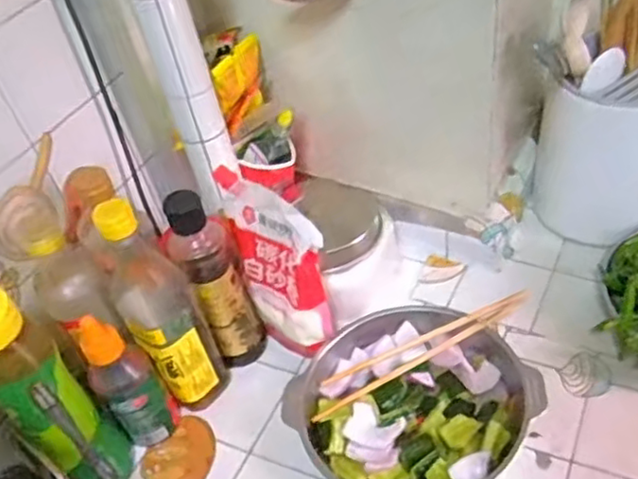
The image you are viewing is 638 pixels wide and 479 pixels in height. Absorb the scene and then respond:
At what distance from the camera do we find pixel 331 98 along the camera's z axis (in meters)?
0.779

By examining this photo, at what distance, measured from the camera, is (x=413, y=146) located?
768 mm

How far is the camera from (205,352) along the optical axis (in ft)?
2.172

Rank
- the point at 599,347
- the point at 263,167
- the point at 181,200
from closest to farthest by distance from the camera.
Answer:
the point at 181,200 → the point at 599,347 → the point at 263,167

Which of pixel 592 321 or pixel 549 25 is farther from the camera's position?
pixel 549 25

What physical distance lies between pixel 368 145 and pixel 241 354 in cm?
28.9

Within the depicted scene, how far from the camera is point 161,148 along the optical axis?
30.38 inches

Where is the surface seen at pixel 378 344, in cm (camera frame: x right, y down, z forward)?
(6.5, 11.3, 70.5)

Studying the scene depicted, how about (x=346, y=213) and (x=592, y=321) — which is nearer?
(x=592, y=321)

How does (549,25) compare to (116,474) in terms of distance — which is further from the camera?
(549,25)

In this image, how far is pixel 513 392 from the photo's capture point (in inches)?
25.28

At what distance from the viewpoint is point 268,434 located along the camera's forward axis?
67.0cm

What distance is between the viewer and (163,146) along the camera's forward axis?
77.0cm

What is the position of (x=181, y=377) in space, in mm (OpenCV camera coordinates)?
(-132, 135, 658)

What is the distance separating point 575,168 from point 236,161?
1.256 ft

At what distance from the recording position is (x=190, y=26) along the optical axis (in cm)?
64.1

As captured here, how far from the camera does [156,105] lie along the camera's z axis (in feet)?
2.460

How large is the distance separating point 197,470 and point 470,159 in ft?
1.433

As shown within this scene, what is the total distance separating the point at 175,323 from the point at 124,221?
117 millimetres

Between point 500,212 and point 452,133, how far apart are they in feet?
0.401

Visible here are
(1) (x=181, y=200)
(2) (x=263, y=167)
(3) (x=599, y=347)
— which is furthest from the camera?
(2) (x=263, y=167)

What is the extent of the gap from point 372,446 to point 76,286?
0.312 meters

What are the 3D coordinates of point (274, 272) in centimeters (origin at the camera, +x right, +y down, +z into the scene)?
(-4.4, 3.4, 68.5)
